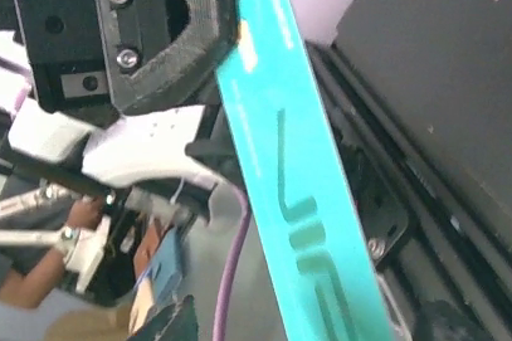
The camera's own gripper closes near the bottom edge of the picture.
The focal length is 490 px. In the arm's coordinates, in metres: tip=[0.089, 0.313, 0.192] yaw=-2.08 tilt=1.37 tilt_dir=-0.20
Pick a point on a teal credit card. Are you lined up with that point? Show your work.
Teal credit card: pixel (330, 300)
Spot straight below the gripper: (336, 336)
Offset right in the picture ≈ 0.002 m
Offset up in the picture ≈ 0.006 m
Picture right, in the arm's axes = (cos(yaw), sin(yaw)) = (cos(-2.08), sin(-2.08)) = (-0.487, -0.873)
Picture up, in the arm's axes = (-sin(yaw), cos(yaw)) = (0.873, -0.487)
Move = offset right × picture right + offset up × picture up = 0.002 × (-0.487, -0.873) + 0.006 × (0.873, -0.487) = (0.004, -0.005) m
New position = tip + move = (0.089, 0.313) + (0.004, -0.005) = (0.093, 0.308) m
Distance to move = √(0.004² + (-0.005)²) = 0.006 m
Lined up (within 0.02 m)? 0.006 < 0.02, so yes
